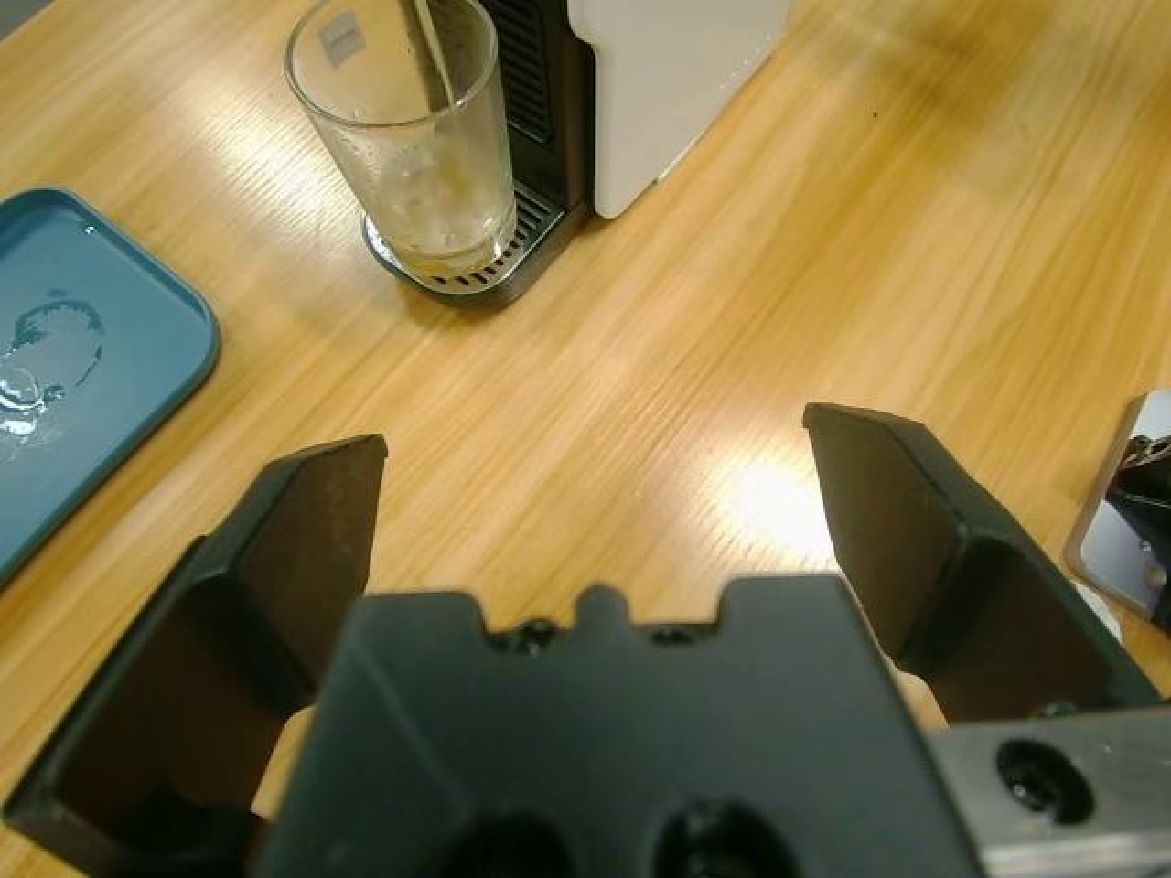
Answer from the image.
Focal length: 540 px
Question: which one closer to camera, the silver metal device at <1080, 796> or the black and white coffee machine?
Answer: The silver metal device.

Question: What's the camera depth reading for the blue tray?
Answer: Approx. 0.266 m.

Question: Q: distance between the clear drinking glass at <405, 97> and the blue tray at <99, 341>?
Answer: Approx. 0.193 m.

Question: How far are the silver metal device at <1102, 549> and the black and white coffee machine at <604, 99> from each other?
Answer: Approx. 0.291 m.

